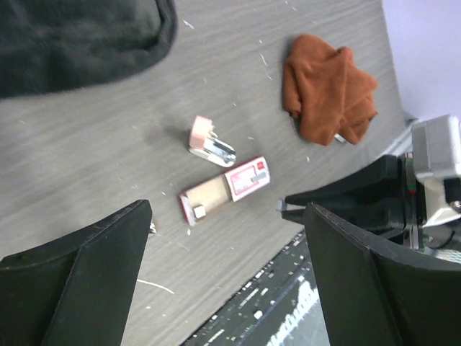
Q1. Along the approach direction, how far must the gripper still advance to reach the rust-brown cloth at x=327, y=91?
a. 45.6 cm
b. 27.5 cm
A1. b. 27.5 cm

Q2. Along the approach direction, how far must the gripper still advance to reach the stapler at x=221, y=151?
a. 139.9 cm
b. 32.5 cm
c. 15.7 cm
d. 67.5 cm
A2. c. 15.7 cm

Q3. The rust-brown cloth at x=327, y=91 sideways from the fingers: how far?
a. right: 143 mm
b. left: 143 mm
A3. a. right: 143 mm

